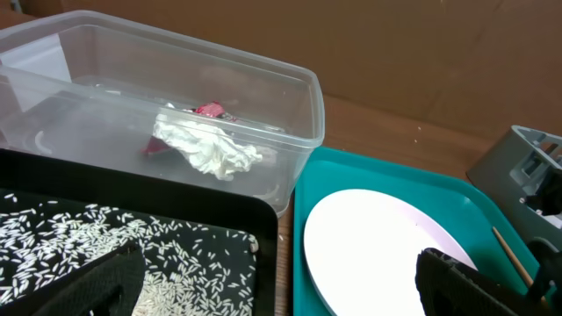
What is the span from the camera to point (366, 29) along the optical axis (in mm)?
529

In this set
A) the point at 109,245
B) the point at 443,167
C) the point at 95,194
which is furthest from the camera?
the point at 443,167

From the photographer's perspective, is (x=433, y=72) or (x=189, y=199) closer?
(x=189, y=199)

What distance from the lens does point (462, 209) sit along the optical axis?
16.07 inches

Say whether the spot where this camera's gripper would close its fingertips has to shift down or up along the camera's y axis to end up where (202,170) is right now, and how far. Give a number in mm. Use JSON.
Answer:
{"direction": "up", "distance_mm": 22}

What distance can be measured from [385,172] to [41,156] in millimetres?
405

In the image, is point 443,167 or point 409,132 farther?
point 409,132

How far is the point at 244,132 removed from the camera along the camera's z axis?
0.799 feet

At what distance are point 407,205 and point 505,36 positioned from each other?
1.363ft

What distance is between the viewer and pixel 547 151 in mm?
464

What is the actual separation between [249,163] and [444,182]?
326 millimetres

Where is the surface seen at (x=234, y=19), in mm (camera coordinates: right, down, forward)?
(-90, -265, 542)

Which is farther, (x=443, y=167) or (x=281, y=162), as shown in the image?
(x=443, y=167)

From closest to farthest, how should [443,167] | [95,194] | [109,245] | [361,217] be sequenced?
[109,245], [95,194], [361,217], [443,167]

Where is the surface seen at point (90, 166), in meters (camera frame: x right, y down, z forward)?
(-0.167, 0.007, 0.246)

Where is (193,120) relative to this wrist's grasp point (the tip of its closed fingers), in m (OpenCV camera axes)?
(-0.073, -0.065, 0.143)

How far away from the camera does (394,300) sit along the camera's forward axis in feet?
0.845

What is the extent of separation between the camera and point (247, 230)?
0.282 meters

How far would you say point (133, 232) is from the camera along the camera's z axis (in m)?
0.253

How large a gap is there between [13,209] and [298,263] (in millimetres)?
250

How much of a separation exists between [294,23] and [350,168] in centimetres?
30.3

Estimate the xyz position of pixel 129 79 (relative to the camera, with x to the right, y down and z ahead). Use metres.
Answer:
(-0.218, -0.113, 0.406)

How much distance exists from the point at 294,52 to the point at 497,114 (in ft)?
1.490

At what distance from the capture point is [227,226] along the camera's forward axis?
281mm

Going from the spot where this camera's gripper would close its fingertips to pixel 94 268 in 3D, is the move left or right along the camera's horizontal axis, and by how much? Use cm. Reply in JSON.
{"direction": "left", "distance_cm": 4.7}

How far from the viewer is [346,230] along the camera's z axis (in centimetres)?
30.8

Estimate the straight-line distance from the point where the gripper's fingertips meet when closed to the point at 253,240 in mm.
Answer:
191
